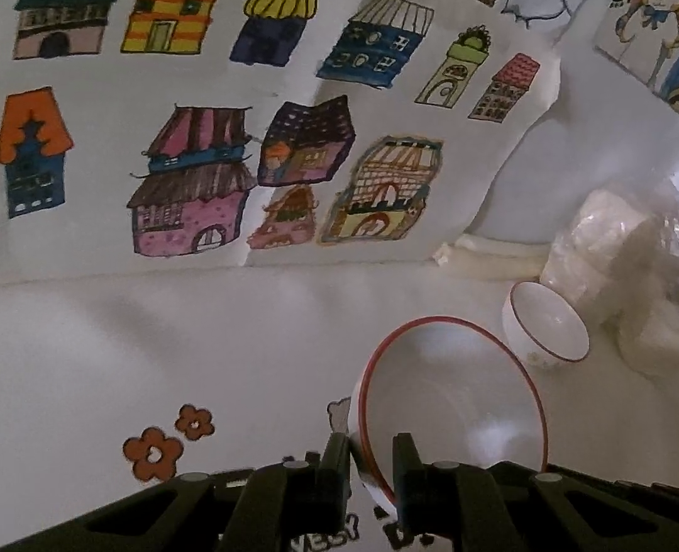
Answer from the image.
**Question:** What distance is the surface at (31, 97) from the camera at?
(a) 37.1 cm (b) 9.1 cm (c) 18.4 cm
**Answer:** c

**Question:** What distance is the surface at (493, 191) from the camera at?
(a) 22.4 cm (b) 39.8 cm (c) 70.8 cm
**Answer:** b

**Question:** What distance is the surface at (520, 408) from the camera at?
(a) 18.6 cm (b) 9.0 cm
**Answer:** a

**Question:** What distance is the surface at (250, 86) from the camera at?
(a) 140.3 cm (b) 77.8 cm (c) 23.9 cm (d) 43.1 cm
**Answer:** c

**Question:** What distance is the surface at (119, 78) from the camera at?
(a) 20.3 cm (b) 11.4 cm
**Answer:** a

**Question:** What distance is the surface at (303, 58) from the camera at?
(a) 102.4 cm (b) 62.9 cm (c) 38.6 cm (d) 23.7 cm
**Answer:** d

